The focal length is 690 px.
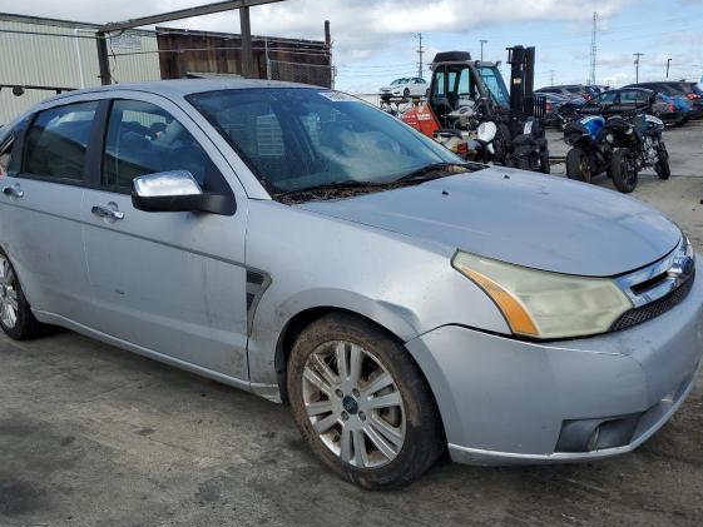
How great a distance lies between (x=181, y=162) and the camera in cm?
323

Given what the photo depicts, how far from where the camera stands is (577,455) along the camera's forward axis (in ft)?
7.70

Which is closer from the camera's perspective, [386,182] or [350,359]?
[350,359]

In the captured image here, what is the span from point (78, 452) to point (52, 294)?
4.10ft

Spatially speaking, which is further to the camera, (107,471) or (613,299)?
(107,471)

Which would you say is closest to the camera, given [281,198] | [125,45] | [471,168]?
[281,198]

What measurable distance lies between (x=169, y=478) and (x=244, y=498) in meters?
0.37

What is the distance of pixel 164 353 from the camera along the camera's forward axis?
338 centimetres

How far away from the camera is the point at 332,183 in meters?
3.10

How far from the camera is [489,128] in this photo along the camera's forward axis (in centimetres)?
514

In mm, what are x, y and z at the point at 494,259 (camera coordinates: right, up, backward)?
(483, 13, -2359)

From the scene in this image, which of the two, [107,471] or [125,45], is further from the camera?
[125,45]

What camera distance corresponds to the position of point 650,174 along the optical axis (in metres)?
11.4

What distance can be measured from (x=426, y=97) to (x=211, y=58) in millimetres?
10963

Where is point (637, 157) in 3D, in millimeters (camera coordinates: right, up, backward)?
(4135, 1543, -10094)

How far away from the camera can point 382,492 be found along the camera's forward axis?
8.86 ft

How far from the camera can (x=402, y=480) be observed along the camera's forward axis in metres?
2.60

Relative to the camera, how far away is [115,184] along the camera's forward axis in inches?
139

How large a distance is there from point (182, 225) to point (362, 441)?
1238 mm

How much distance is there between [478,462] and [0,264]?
3.60 metres

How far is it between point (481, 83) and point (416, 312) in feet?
41.3

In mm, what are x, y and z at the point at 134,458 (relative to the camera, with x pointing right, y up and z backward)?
(-955, -860, -3060)

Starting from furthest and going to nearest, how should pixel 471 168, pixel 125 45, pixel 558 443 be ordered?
pixel 125 45 > pixel 471 168 > pixel 558 443
